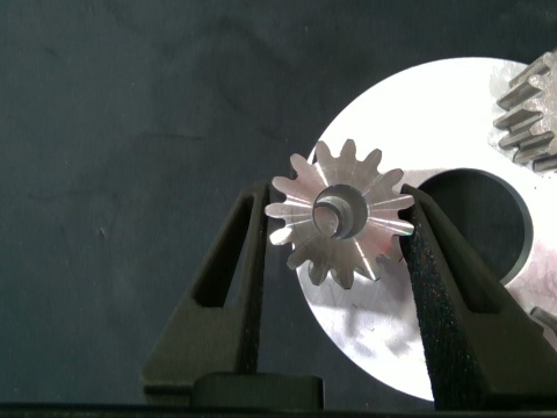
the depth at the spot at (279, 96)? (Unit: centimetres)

16.7 centimetres.

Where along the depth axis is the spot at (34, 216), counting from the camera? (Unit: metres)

0.191 metres.

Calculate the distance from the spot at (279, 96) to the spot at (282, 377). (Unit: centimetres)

13.1 centimetres.

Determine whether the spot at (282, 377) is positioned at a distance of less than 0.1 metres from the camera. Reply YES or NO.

YES.

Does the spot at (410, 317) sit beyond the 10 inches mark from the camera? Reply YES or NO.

NO.

